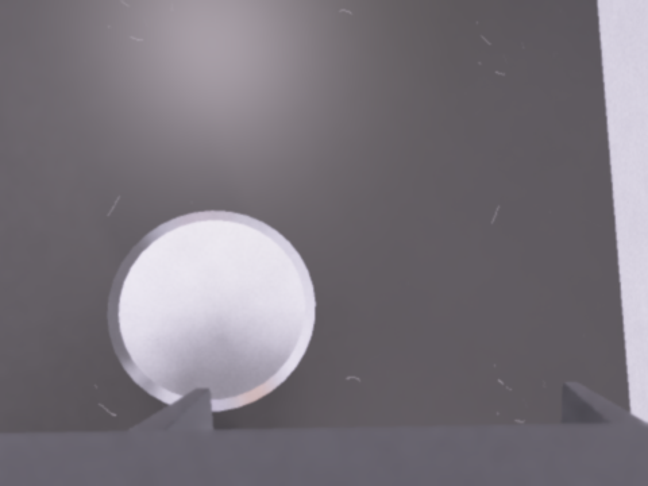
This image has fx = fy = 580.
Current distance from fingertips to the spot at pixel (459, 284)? About 23cm.
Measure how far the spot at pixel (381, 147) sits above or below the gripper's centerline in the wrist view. Up 6cm.
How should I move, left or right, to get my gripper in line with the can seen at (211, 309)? Left.
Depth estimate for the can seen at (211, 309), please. About 19cm.
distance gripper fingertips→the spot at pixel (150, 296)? About 10cm.
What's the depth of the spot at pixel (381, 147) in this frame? About 34cm.
